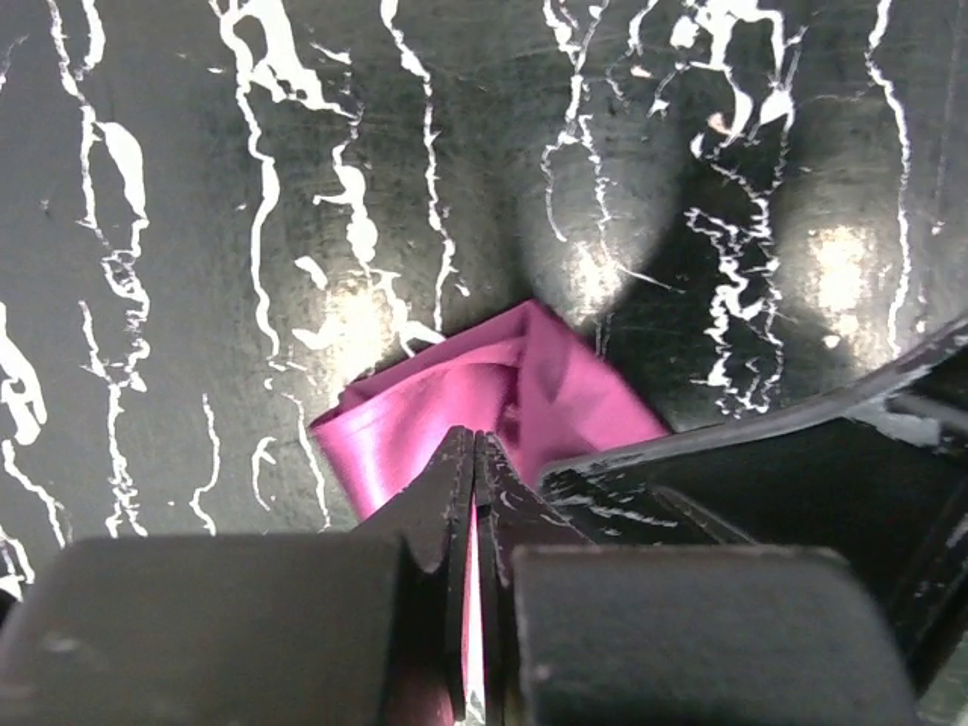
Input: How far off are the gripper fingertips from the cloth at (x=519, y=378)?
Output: 3.1 centimeters
